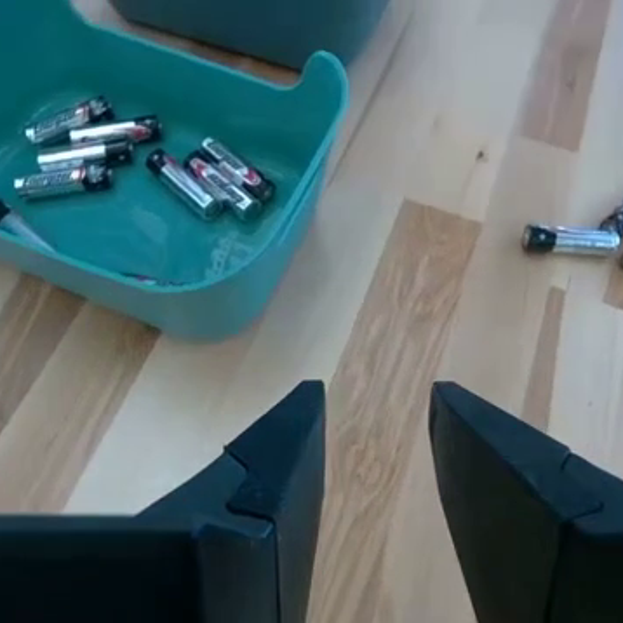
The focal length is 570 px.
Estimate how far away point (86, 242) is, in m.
0.30
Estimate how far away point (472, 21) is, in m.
0.39
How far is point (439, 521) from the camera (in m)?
0.25
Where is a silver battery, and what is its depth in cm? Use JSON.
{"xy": [549, 239], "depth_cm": 30.1}
